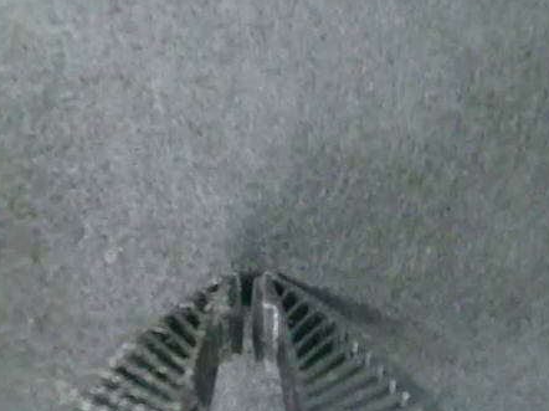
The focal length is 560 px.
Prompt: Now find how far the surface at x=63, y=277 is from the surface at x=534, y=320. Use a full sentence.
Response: A straight line from the surface at x=534, y=320 to the surface at x=63, y=277 would be 103 millimeters long.

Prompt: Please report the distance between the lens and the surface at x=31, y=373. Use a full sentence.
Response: The camera sees the surface at x=31, y=373 at a depth of 134 millimeters.

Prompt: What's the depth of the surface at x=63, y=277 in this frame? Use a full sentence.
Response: From where the picture was taken, the surface at x=63, y=277 is about 128 millimeters away.

